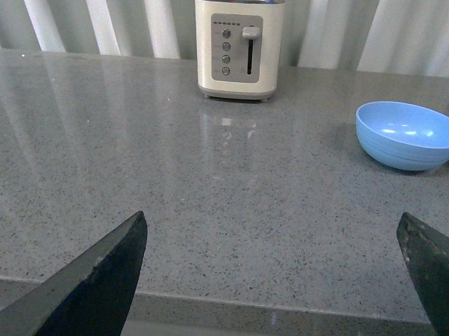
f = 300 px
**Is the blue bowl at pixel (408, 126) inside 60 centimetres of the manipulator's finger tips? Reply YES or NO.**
YES

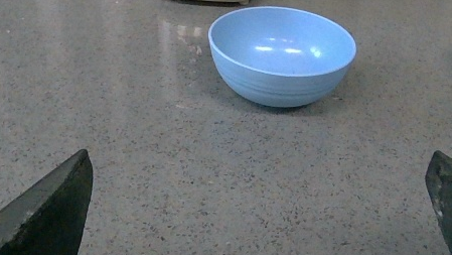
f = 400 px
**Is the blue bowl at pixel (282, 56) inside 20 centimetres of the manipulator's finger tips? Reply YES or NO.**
NO

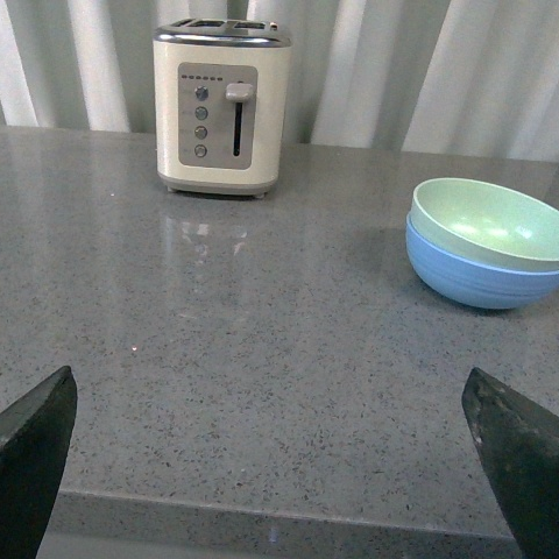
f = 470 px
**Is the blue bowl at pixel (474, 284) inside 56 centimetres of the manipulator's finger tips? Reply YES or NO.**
YES

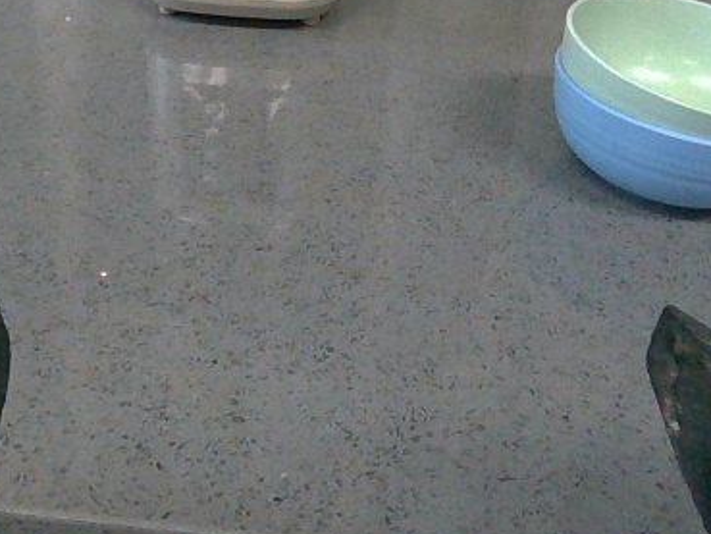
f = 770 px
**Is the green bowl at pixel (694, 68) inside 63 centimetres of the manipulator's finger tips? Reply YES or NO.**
YES

